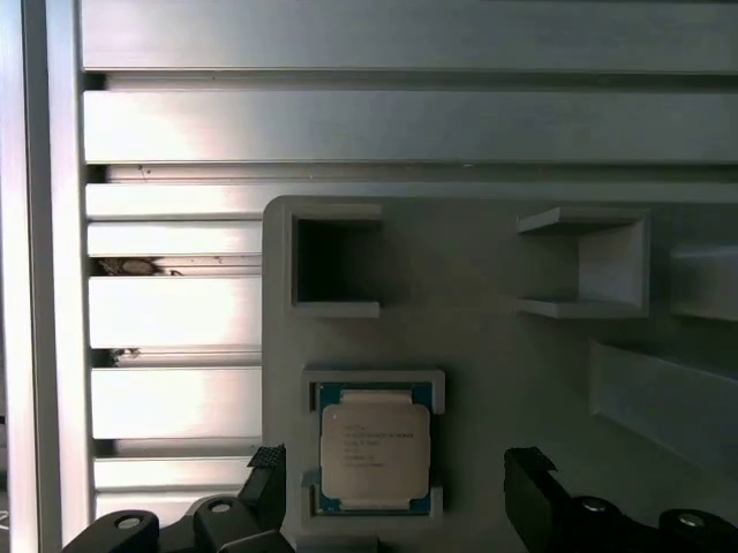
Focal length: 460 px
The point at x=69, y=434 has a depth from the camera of 0.197 metres.
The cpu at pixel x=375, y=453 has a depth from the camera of 0.180 metres.
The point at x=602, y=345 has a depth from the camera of 0.192 metres.
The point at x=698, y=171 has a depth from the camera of 0.203 metres.
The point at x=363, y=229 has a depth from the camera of 0.191 metres.
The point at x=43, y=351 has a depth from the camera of 0.196 metres.
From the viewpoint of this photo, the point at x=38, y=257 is 0.194 metres away.
